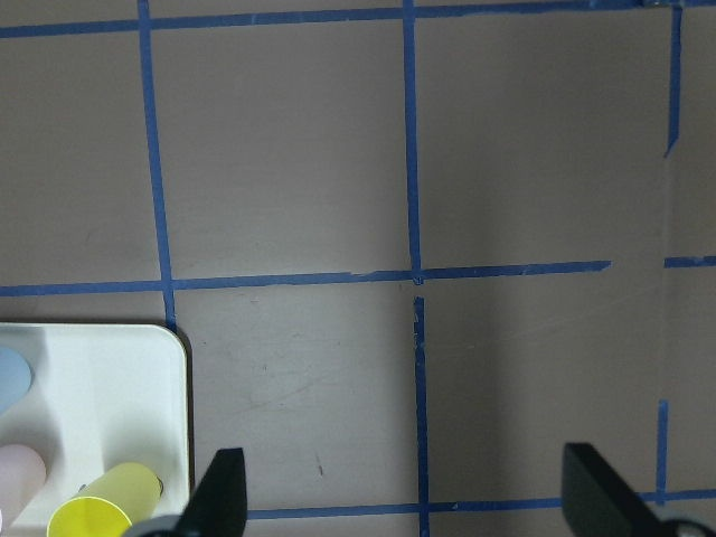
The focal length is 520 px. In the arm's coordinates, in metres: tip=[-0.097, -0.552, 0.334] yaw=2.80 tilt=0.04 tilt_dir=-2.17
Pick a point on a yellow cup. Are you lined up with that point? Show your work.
Yellow cup: pixel (123, 498)
Where the gripper would land: (373, 302)
Error right in the image: about -0.223 m
Error up in the image: about -0.162 m
Image right, in the arm's axes = (cos(yaw), sin(yaw)) = (cos(2.80), sin(2.80)) = (-0.942, 0.335)
Image up, in the arm's axes = (-sin(yaw), cos(yaw)) = (-0.335, -0.942)
Move = error right * image right + error up * image up = -0.223 * (-0.942, 0.335) + (-0.162) * (-0.335, -0.942) = (0.264, 0.078) m
Goal = tip + move = (-0.097, -0.552) + (0.264, 0.078) = (0.167, -0.474) m
Distance to move = sqrt(0.264^2 + 0.078^2) = 0.275 m
Lined up (within 0.02 m)? 0.275 >= 0.02, so no
